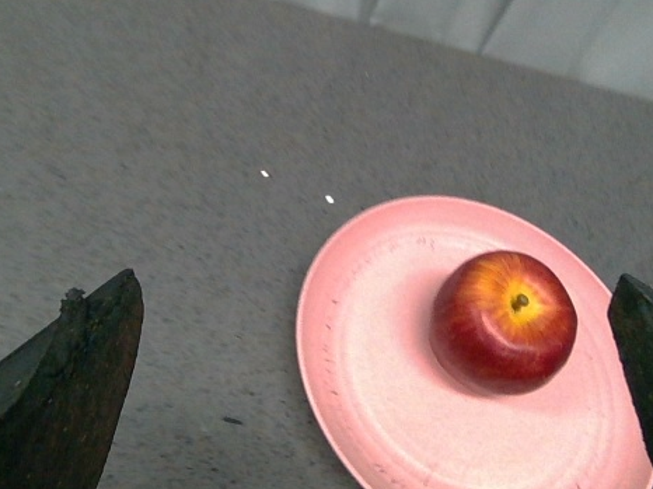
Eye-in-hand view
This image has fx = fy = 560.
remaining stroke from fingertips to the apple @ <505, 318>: 0.144 m.
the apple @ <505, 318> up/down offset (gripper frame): 0.140 m down.
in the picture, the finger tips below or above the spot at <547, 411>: Above.
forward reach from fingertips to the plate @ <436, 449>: 0.119 m.
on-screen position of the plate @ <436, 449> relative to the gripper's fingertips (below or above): Below.
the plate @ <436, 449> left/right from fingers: 0.056 m to the right.
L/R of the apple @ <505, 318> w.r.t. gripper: Right.
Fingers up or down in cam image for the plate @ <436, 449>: Down.
